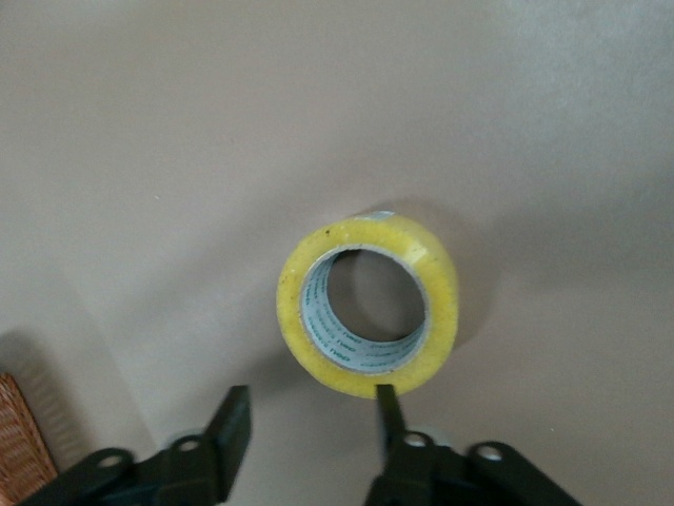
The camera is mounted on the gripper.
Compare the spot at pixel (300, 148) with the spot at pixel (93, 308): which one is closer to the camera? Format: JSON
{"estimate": "spot at pixel (300, 148)"}
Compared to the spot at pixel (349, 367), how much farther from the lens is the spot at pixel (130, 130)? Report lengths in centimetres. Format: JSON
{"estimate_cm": 7.9}
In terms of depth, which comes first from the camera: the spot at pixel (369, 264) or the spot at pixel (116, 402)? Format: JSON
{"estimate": "spot at pixel (369, 264)"}
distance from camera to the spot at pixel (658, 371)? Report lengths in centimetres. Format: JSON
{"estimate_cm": 23.8}
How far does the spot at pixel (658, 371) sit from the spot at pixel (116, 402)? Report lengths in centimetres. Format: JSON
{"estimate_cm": 41.8}
